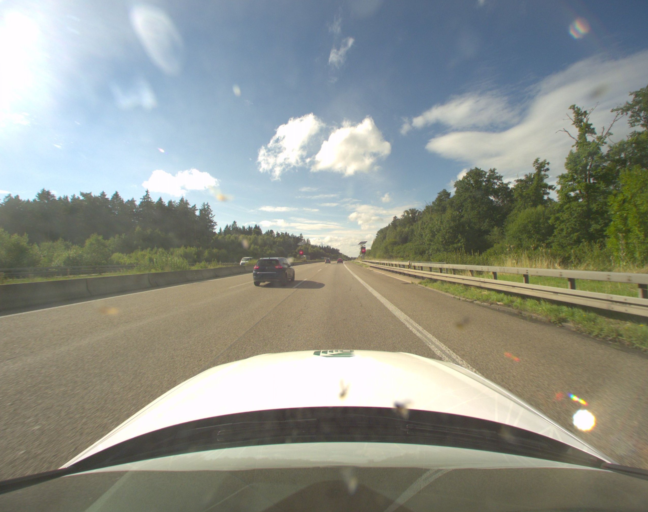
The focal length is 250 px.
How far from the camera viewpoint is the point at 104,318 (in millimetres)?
6875

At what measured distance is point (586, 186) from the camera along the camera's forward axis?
33.9 metres

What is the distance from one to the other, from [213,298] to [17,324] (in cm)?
481

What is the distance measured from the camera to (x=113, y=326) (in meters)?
6.13

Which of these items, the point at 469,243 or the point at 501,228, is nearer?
the point at 469,243

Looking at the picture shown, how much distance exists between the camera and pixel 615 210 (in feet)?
38.1

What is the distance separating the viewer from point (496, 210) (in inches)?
2817

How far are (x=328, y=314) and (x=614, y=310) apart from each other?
19.6ft

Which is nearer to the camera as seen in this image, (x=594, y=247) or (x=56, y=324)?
(x=56, y=324)

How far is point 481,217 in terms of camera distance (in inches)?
2780

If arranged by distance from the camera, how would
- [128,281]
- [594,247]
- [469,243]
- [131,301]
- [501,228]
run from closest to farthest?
[131,301]
[128,281]
[594,247]
[469,243]
[501,228]

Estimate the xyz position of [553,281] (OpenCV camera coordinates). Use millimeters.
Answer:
(8176, 910, 8614)

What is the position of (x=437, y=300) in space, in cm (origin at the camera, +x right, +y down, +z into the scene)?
(404, 157, 870)

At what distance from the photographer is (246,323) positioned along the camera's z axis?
6003mm

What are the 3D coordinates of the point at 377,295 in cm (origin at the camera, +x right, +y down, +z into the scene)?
(221, 160, 1019)

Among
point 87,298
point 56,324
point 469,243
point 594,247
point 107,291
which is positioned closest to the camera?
point 56,324

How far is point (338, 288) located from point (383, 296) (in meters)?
3.41

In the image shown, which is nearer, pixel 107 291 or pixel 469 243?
pixel 107 291

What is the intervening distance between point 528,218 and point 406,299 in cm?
5008

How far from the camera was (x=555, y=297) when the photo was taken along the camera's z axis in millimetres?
5854

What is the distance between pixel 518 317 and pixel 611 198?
1148 cm

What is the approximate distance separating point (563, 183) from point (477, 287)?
44.9 meters

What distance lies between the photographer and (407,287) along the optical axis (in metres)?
12.8
